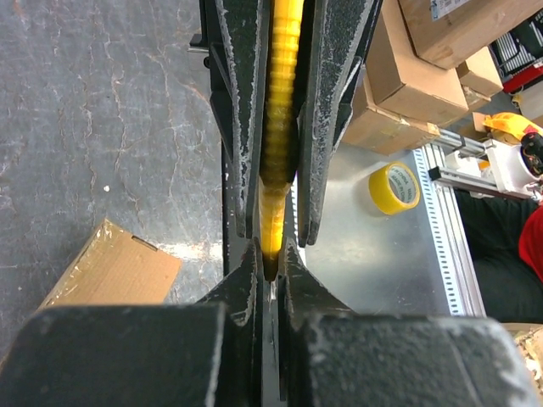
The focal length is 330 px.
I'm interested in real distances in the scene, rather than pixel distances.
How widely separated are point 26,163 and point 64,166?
3.6 cm

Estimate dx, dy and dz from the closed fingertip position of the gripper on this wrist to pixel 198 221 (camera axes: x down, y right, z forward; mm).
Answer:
(5, -104, 301)

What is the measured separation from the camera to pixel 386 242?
24.61 inches

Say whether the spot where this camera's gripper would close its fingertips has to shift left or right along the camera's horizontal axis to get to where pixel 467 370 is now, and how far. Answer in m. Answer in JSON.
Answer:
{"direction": "right", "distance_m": 0.019}

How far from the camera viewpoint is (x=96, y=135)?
41.8 centimetres

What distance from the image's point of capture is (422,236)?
0.686 metres

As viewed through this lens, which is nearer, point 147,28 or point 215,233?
point 215,233

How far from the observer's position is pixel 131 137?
0.440 metres

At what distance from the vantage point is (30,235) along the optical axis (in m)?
0.349

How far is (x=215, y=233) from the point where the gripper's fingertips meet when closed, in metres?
0.321

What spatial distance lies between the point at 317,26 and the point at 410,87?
490 mm

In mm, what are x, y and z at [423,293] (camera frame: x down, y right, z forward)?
(171, 282, 632)

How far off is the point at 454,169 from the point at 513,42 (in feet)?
11.926

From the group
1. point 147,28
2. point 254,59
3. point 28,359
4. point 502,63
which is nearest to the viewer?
point 28,359

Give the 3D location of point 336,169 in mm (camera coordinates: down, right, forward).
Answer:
(-66, 111, 620)

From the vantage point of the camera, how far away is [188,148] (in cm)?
48.0

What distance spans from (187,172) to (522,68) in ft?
13.515

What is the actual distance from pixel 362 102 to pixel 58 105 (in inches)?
17.55

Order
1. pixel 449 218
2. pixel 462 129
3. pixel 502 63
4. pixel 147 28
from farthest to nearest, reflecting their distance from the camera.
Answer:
pixel 502 63 → pixel 462 129 → pixel 449 218 → pixel 147 28

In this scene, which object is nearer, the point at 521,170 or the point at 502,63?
the point at 521,170

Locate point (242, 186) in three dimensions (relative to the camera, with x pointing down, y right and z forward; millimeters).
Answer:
(-5, -10, 96)

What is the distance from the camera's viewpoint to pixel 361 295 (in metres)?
0.550

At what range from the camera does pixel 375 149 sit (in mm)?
681

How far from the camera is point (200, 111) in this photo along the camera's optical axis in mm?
510

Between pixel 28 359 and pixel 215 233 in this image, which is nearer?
pixel 28 359

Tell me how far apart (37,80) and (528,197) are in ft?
3.772

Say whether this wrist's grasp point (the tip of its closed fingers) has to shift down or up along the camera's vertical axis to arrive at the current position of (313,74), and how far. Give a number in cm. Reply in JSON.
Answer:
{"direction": "up", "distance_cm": 5.6}
